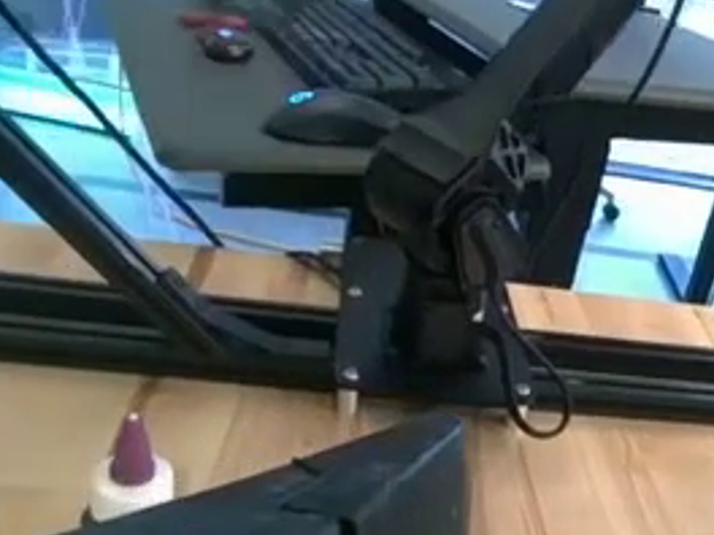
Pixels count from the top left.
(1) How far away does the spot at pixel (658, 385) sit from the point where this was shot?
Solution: 574 mm
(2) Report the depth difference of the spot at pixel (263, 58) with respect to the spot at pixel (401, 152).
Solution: 474 mm
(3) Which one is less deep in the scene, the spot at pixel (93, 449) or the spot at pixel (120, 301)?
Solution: The spot at pixel (93, 449)
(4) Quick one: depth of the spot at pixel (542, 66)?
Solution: 513 mm
